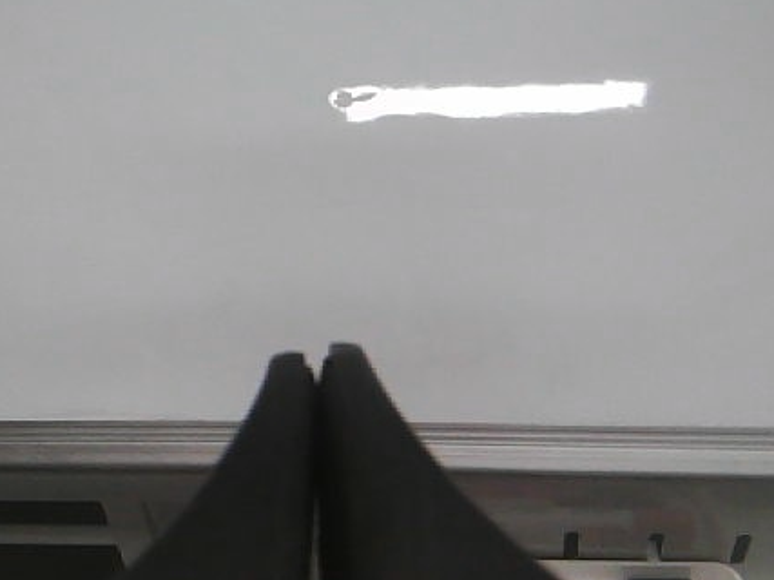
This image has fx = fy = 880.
Relative to my fingers, the board at 486,96 is on my right.
